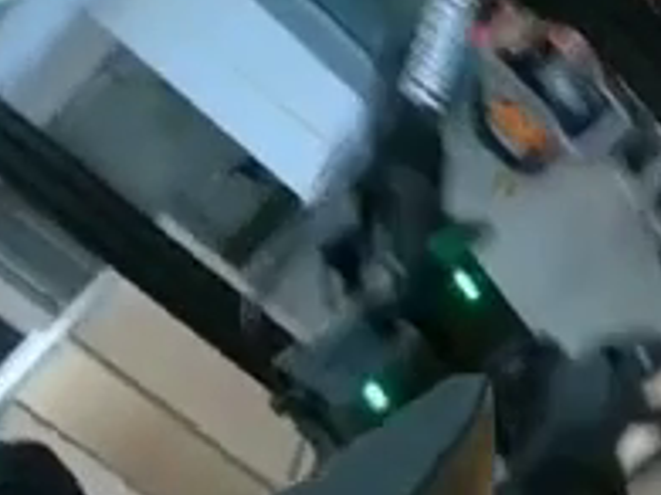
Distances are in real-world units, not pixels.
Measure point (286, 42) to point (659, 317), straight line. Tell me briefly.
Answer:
My estimate is 9.3 feet.
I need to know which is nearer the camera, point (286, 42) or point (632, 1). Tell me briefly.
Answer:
Point (632, 1) is nearer.
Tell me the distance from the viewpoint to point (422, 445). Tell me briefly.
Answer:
That's 0.3 feet.
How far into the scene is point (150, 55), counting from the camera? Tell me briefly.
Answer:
Roughly 17.8 feet from the viewpoint.
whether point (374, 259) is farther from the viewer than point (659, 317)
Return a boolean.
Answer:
false
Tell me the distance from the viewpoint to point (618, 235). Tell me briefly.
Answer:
About 11.5 feet.
